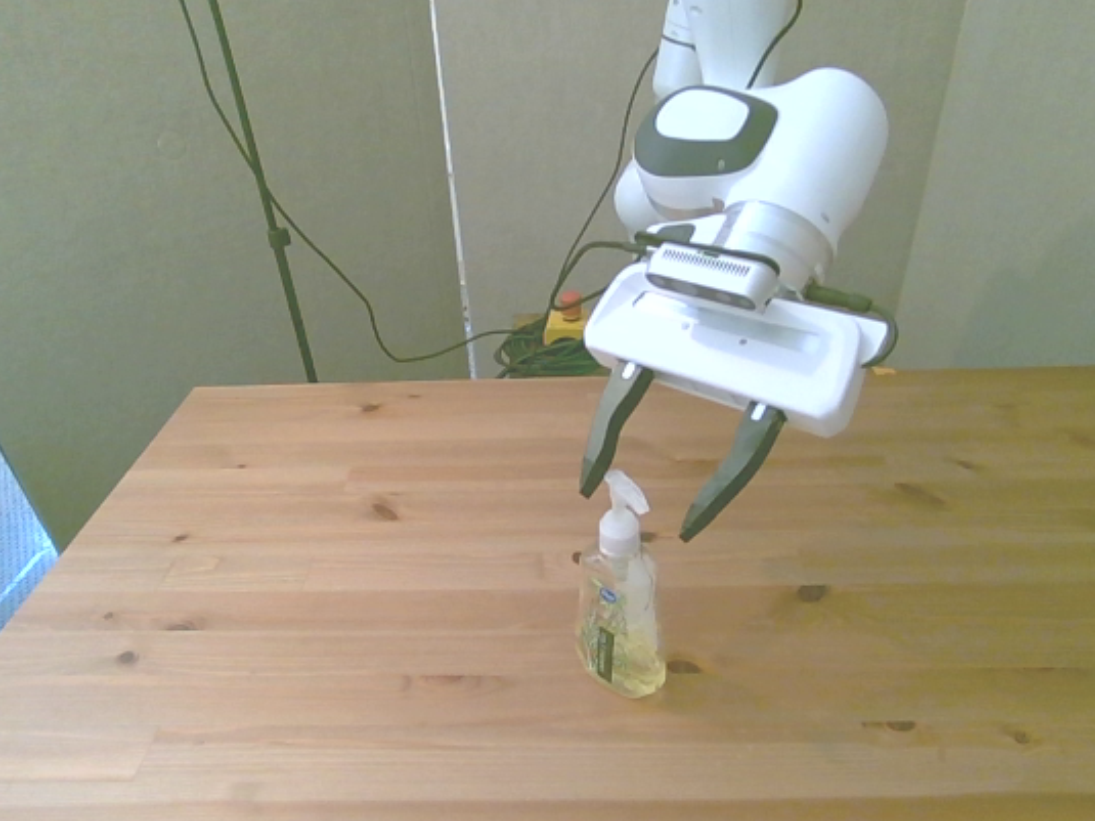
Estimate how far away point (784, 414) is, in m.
0.522
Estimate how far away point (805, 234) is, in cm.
53.4
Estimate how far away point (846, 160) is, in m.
0.543
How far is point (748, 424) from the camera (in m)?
0.518
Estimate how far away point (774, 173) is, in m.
0.551
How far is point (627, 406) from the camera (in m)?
0.569
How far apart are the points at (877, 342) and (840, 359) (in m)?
0.030
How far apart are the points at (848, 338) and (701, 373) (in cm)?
9.5
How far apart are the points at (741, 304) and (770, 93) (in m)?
0.163
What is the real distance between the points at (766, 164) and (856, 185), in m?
0.062
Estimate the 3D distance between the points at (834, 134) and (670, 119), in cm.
11.5
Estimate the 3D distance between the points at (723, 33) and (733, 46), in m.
0.014
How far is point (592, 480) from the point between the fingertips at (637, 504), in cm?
3.9
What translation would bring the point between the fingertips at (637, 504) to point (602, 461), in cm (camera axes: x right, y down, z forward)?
-2.2, -2.8, 2.3
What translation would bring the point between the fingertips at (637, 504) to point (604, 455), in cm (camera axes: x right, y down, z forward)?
-2.1, -3.3, 2.2
